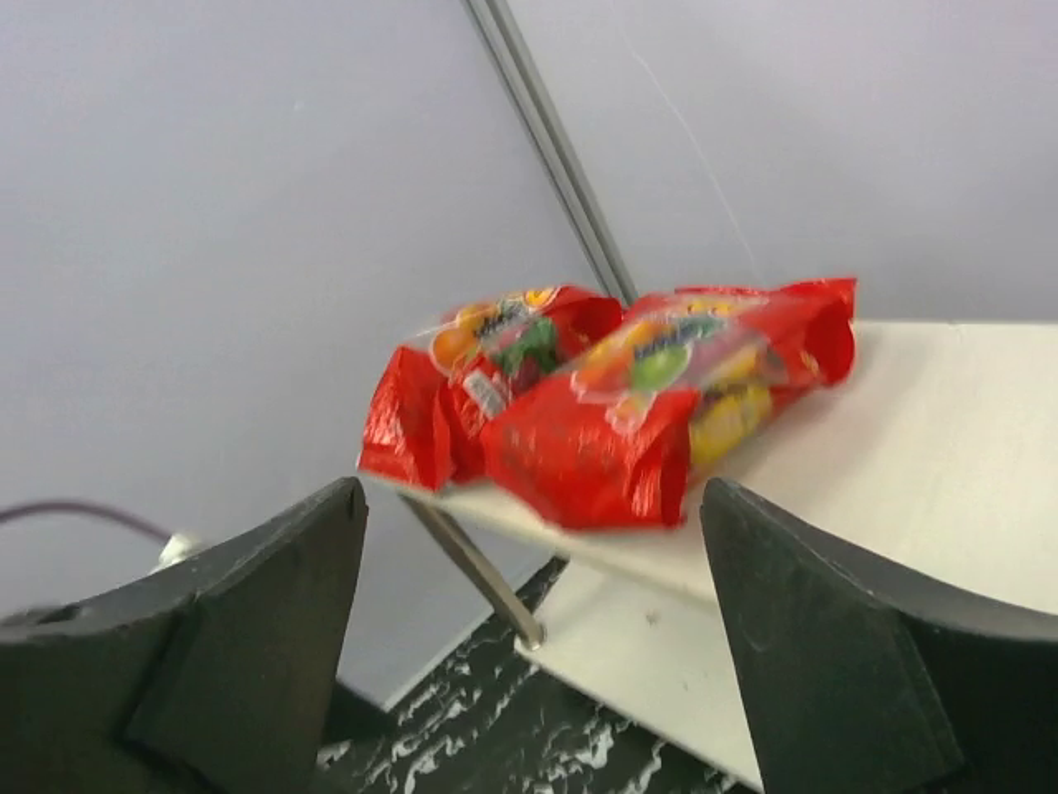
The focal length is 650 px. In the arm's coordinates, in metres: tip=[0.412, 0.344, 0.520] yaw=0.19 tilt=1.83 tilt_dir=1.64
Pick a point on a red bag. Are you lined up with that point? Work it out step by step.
Red bag: at (604, 447)
Spot straight below the gripper: (715, 783)
Gap right in the image ≈ -0.004 m
Gap up in the image ≈ 0.116 m
Image right, in the arm's axes = (cos(yaw), sin(yaw)) = (cos(0.19), sin(0.19)) = (0.982, 0.189)
Image up, in the arm's axes = (-sin(yaw), cos(yaw)) = (-0.189, 0.982)
Move = gap right · image right + gap up · image up = -0.004 · (0.982, 0.189) + 0.116 · (-0.189, 0.982) = (-0.026, 0.113) m
New position = tip + move = (0.412, 0.344) + (-0.026, 0.113) = (0.386, 0.457) m
Length of the move = √((-0.026)² + 0.113²) = 0.116 m
Lined up (within 0.02 m)? 0.116 ≥ 0.02, so no
